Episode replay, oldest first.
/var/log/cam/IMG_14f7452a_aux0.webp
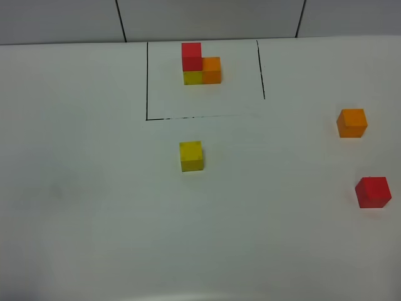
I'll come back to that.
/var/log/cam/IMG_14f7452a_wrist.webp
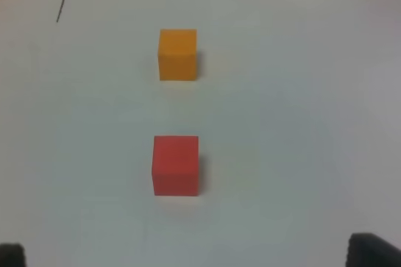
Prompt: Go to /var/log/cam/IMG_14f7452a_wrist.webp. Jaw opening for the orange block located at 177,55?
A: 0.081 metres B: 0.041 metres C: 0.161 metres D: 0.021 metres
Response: B: 0.041 metres

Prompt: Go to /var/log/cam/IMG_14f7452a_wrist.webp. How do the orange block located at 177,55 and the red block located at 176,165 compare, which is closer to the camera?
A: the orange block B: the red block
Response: B: the red block

